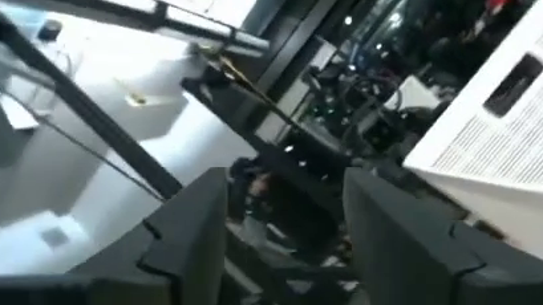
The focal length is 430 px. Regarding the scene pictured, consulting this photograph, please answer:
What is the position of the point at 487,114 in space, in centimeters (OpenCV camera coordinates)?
(24.1, -4.3, 48.5)

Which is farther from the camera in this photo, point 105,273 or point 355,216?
point 355,216

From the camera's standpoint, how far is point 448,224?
0.076 meters

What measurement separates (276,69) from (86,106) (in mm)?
4153

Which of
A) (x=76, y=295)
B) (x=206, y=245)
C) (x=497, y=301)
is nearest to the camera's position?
(x=76, y=295)

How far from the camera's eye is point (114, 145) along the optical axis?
2.747 feet

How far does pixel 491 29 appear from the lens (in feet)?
13.134

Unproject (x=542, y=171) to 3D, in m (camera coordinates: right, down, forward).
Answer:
(0.292, 0.020, 0.477)

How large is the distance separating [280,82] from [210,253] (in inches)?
192.85

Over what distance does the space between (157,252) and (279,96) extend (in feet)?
16.123

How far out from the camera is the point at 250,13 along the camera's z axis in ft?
14.721

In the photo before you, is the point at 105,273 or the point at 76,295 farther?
the point at 105,273

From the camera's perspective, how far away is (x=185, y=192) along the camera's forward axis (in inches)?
3.40

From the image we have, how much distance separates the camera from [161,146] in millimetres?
4427

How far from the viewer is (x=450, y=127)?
49.0cm

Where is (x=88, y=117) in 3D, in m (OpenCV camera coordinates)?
(-0.372, -0.071, 0.857)

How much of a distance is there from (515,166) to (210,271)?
48.4cm

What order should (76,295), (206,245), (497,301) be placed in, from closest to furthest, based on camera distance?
(76,295), (497,301), (206,245)

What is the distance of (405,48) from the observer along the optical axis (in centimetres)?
443.4

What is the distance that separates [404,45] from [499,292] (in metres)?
4.713

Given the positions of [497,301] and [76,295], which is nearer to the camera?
[76,295]

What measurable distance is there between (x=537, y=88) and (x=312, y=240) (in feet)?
6.248

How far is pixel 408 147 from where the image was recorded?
0.574m
